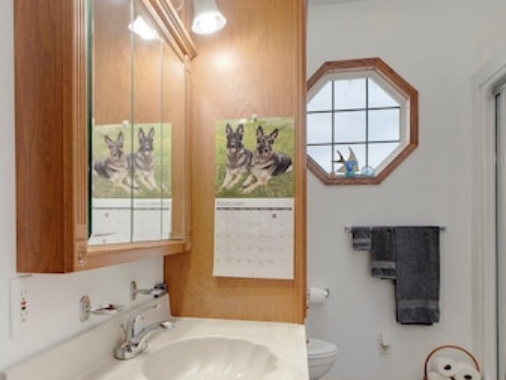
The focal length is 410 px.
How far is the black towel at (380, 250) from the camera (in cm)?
282.2
